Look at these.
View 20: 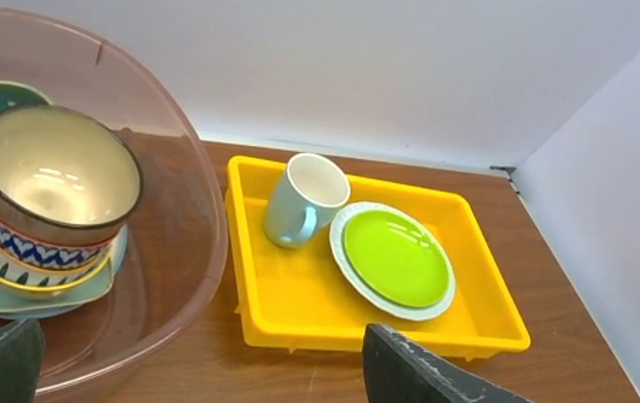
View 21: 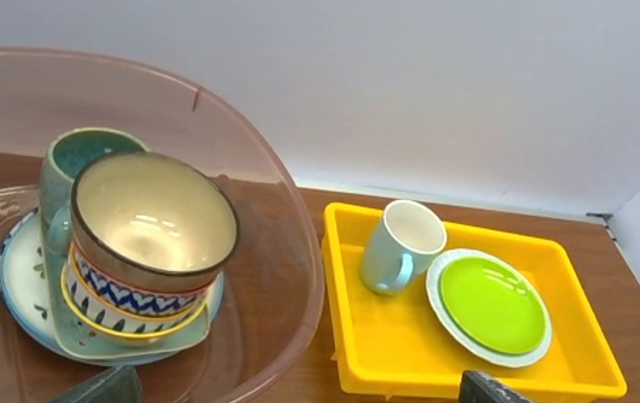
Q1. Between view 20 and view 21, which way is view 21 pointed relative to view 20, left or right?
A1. Left

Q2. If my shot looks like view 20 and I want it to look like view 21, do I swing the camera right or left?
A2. Left

